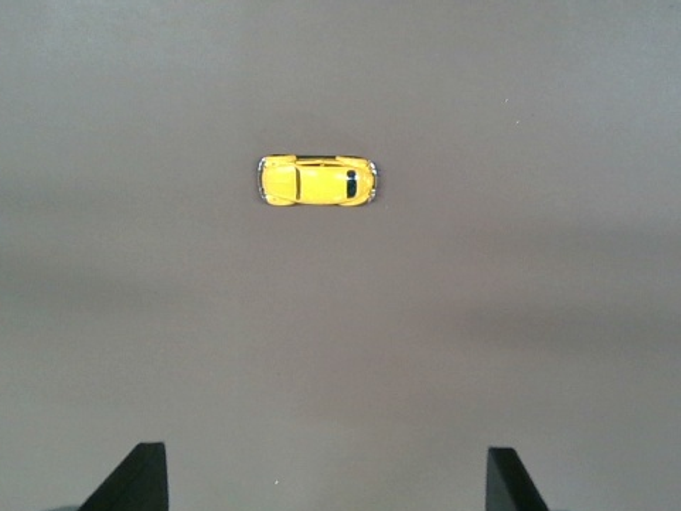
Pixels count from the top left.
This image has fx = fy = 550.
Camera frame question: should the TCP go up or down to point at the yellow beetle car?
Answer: up
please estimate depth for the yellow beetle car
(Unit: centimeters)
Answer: 50.2
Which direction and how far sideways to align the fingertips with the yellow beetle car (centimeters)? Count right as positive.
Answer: -3.4
